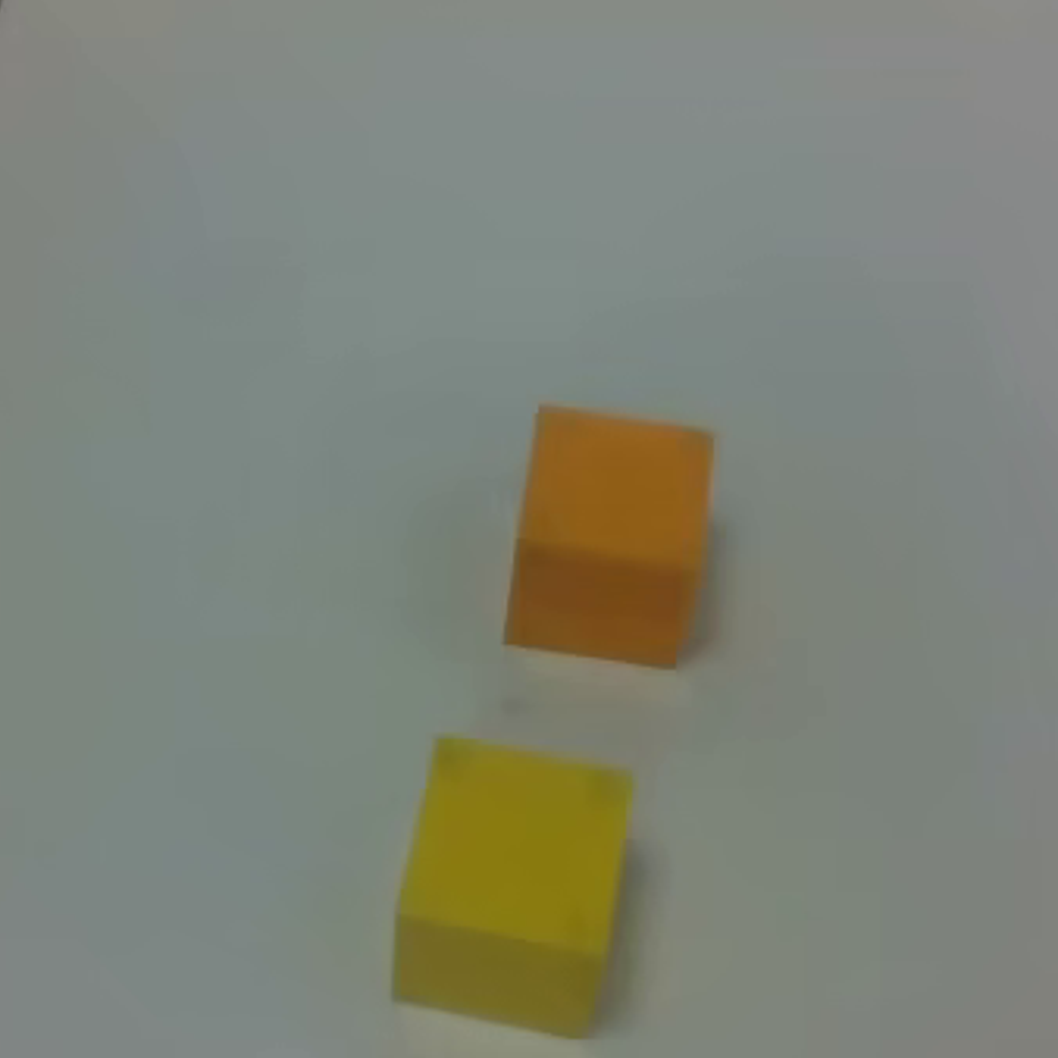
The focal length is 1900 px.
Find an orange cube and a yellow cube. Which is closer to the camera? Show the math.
Orange cube: pixel (608, 533), depth ≈ 41.5 cm
Yellow cube: pixel (511, 890), depth ≈ 36.1 cm
Comparison: 36.1 < 41.5
Answer: yellow cube
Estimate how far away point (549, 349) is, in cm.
51.0
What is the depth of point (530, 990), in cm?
37.1
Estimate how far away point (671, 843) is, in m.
0.411
